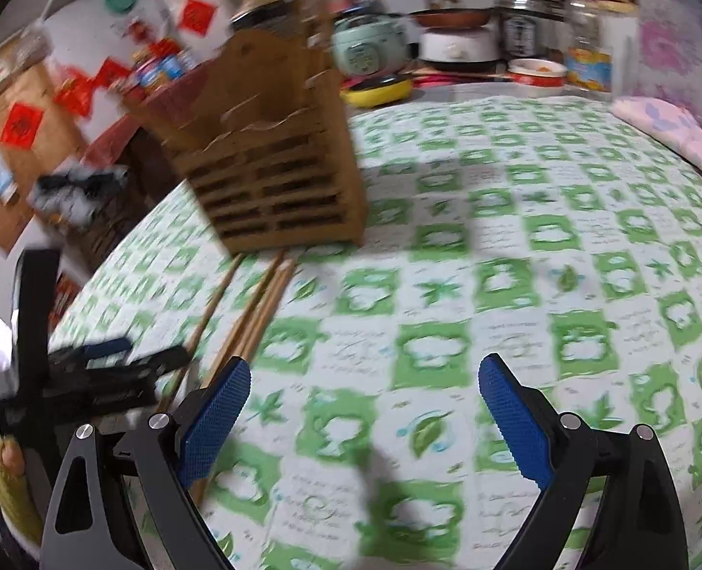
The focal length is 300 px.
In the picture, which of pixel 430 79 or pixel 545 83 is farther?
pixel 430 79

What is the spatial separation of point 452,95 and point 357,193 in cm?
45.2

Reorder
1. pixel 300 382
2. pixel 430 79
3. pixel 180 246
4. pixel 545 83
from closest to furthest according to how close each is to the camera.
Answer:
pixel 300 382, pixel 180 246, pixel 545 83, pixel 430 79

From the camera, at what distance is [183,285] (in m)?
0.28

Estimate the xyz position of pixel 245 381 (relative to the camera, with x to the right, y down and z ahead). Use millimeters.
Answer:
(-42, 38, 109)

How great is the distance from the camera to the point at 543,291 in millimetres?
163

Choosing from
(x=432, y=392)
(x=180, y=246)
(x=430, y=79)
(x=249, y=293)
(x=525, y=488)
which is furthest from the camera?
(x=430, y=79)

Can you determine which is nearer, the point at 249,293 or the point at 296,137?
the point at 296,137

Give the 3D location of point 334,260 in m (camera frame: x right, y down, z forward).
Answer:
(-0.013, -0.020, 0.241)

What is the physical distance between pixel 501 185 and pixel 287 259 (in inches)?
8.31

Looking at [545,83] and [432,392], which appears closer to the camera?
[432,392]

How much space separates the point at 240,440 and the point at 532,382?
0.17 metres

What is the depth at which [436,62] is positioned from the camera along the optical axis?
24.79 inches

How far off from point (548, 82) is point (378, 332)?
57.3 centimetres

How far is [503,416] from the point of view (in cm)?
8.6

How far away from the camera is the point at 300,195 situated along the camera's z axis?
8.61 inches

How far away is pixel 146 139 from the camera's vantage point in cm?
137.3

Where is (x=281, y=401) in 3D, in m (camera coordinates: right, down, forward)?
(-0.042, 0.070, 0.168)

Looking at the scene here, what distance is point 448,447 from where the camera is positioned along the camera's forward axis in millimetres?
126

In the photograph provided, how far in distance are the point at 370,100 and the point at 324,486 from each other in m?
0.64

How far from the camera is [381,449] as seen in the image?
0.442 feet

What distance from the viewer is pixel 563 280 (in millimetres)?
163
